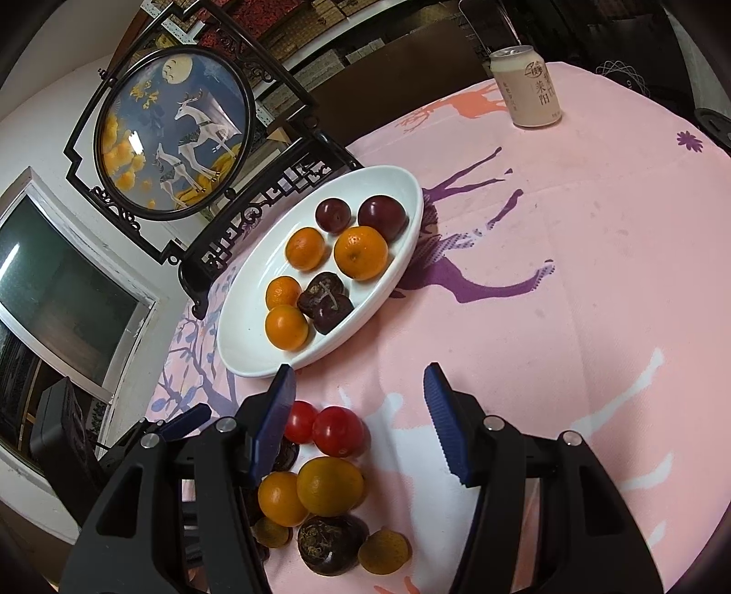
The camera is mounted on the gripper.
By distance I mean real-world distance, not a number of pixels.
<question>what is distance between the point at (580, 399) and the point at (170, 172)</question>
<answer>554 mm</answer>
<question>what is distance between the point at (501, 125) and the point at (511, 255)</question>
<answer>213 mm</answer>
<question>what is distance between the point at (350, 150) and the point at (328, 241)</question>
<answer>289 mm</answer>
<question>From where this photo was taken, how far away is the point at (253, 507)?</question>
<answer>139 mm</answer>
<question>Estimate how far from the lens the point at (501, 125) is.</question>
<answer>258 mm</answer>
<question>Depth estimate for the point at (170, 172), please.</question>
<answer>352 mm</answer>
